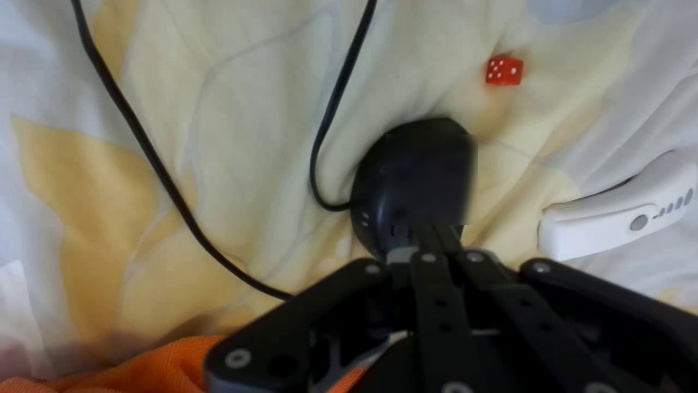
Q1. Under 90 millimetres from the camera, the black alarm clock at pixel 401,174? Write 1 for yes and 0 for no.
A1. 0

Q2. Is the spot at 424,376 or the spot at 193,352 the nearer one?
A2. The spot at 424,376

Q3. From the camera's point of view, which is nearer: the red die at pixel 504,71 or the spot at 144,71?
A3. The spot at 144,71

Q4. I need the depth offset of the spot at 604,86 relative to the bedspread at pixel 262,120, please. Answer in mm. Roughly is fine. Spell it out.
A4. Fifty-one millimetres

